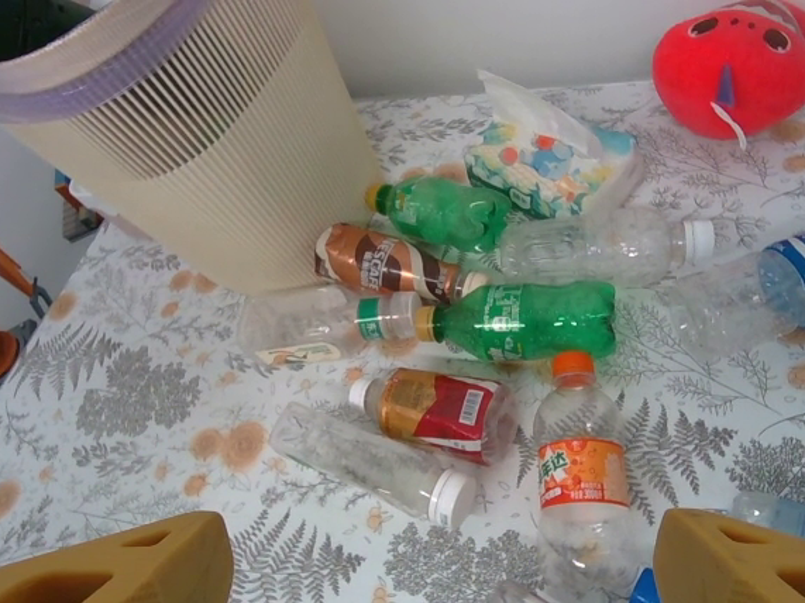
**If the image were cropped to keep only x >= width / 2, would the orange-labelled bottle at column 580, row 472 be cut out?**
no

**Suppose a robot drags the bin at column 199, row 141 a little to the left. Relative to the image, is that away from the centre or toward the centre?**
away from the centre

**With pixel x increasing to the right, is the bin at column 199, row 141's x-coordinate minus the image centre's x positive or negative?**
negative

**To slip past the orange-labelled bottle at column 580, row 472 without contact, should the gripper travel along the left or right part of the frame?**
left

